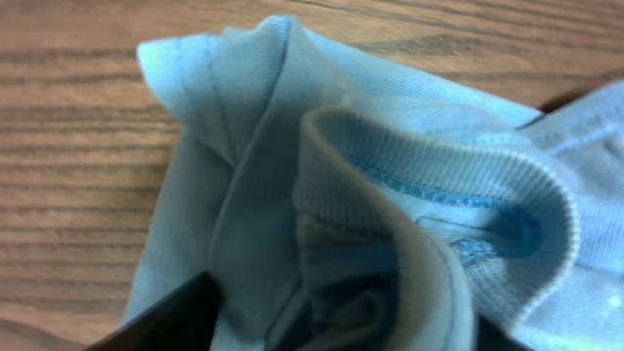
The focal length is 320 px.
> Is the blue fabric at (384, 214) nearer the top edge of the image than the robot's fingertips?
yes
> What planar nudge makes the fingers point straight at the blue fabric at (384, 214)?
1.9 cm right, 3.0 cm up
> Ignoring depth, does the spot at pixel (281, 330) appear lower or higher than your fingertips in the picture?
lower
